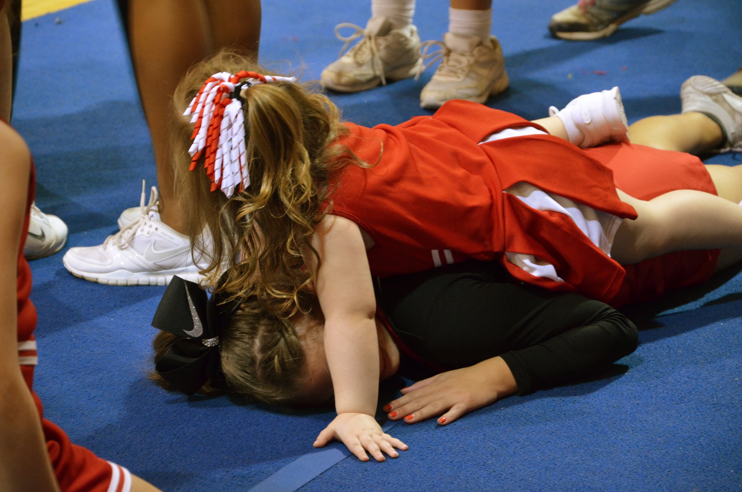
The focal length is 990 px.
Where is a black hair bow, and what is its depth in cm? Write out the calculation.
Location: (192, 336)
Edge pixels: (188, 281), (193, 392)
Apparent span = √((193 − 188)² + (392 − 281)²) = 111 px
Actual span ≈ 14.3 cm
Distance from the camera = focal length × actual span / apparent span = 990 × 14.3 / 111 = 127.5 cm
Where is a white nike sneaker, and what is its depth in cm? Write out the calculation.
Location: (136, 253)
Edge pixels: (64, 264), (190, 246)
Apparent span = √((190 − 64)² + (264 − 246)²) = 127 px
Actual span ≈ 20.2 cm
Distance from the camera = focal length × actual span / apparent span = 990 × 20.2 / 127 = 157.5 cm
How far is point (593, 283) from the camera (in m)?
1.30
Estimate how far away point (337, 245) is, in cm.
119.3
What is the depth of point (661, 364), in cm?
130.2
